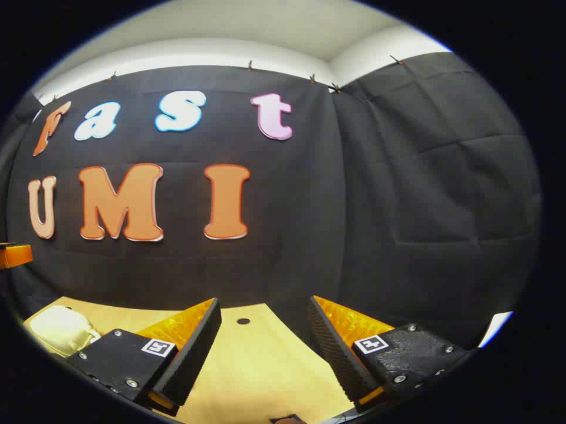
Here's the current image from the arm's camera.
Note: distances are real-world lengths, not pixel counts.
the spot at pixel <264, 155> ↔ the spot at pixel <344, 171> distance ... 0.39 m
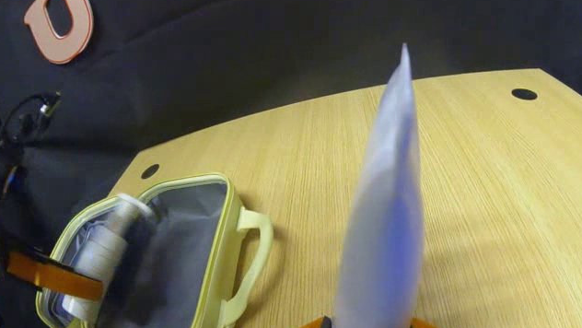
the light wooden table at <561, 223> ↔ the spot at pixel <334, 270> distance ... 0.30 m
